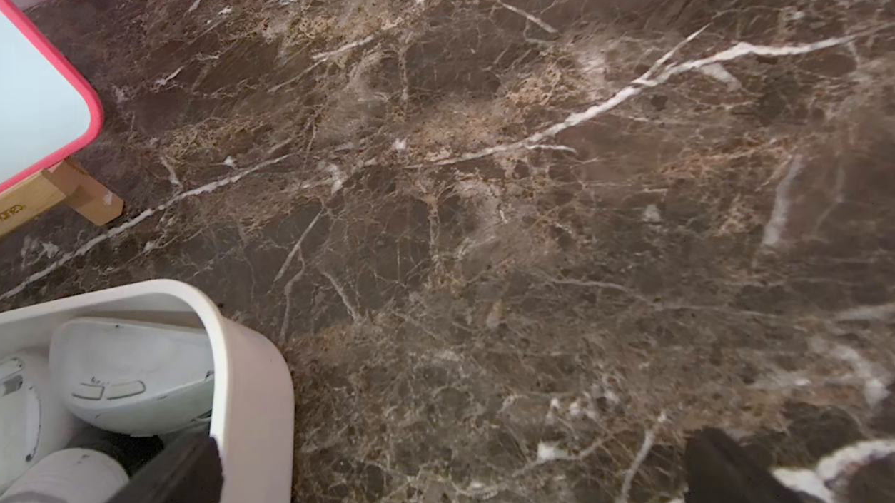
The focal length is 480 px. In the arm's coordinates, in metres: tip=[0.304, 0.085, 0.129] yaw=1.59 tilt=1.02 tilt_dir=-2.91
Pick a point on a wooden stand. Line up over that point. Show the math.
Wooden stand: pixel (57, 186)
Spot straight below the gripper: (543, 471)
Error right in the picture ≈ -0.264 m
Error up in the picture ≈ 0.137 m
Picture right, in the arm's axes = (cos(yaw), sin(yaw)) = (cos(1.59), sin(1.59)) = (-0.019, 1.000)
Picture up, in the arm's axes = (-sin(yaw), cos(yaw)) = (-1.000, -0.019)
Move = error right * picture right + error up * picture up = -0.264 * (-0.019, 1.000) + 0.137 * (-1.000, -0.019) = (-0.132, -0.267) m
Target = tip + move = (0.304, 0.085) + (-0.132, -0.267) = (0.172, -0.182) m
Length of the move = sqrt((-0.132)^2 + (-0.267)^2) = 0.298 m
Lined up to begin with (within 0.02 m)? 0.298 >= 0.02, so no
